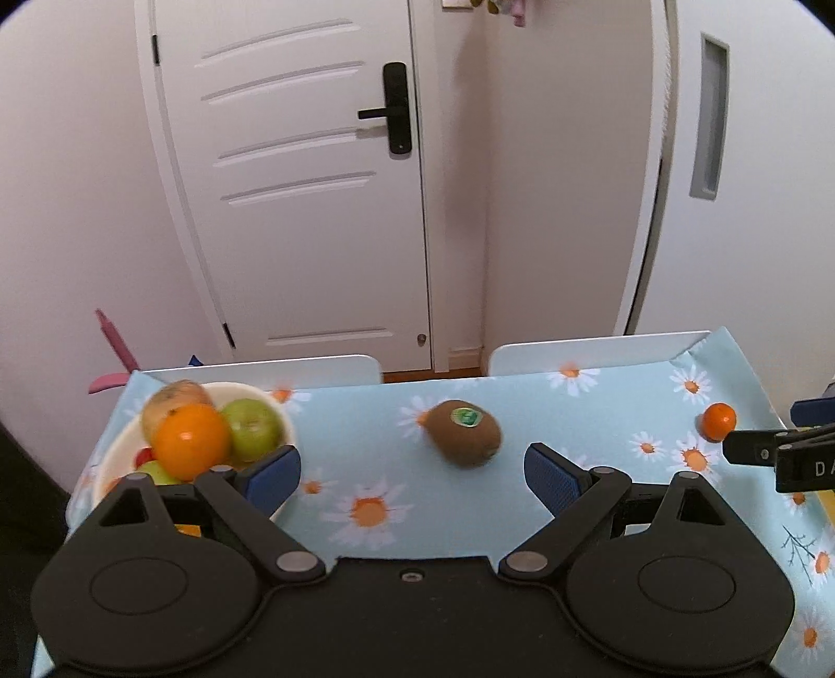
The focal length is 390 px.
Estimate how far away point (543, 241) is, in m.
0.675
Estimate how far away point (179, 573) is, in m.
0.051
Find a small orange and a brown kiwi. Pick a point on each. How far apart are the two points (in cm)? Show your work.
Small orange: at (719, 420), depth ≈ 27.6 cm
Brown kiwi: at (462, 433), depth ≈ 28.7 cm
Difference across the image ≈ 24.8 cm
Depth difference = 28.7 - 27.6 = 1.1 cm
Total distance = sqrt(difference across the image^2 + depth difference^2) = sqrt(24.8^2 + 1.1^2) = 24.8 cm
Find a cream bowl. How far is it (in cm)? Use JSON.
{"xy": [123, 444], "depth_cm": 29.3}
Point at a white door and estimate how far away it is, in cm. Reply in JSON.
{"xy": [313, 183], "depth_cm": 105.1}
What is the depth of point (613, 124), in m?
0.346
